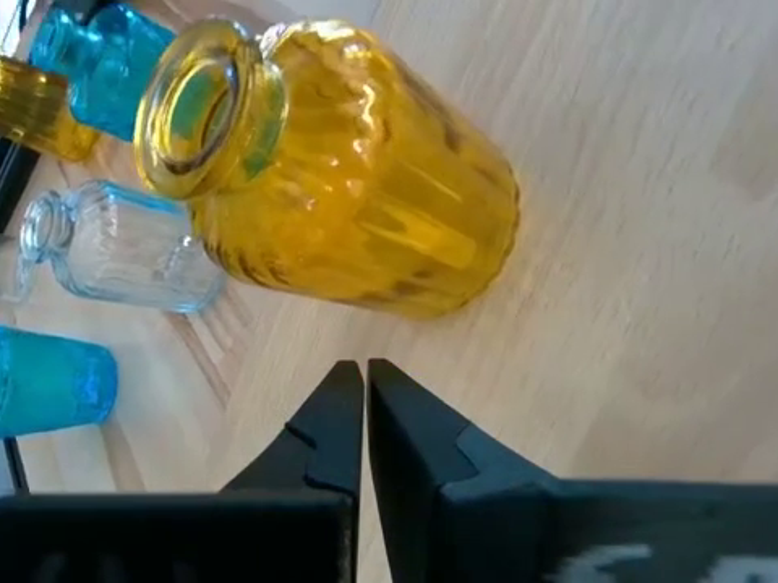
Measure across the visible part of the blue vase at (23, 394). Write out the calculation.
Real span ~ 6.3 cm
Endpoints: (23, 331), (23, 434)
Apparent span = 434 - 331 = 103 px
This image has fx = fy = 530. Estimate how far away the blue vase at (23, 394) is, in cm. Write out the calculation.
Distance from the camera = focal length * real span / apparent span = 530 * 6.3 / 103 = 32.4 cm
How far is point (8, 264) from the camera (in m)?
0.493
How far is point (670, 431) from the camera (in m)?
0.124
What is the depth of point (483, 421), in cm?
15.3
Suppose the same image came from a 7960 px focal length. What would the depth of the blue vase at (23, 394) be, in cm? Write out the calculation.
Distance from the camera = focal length * real span / apparent span = 7960 * 6.3 / 103 = 486.9 cm
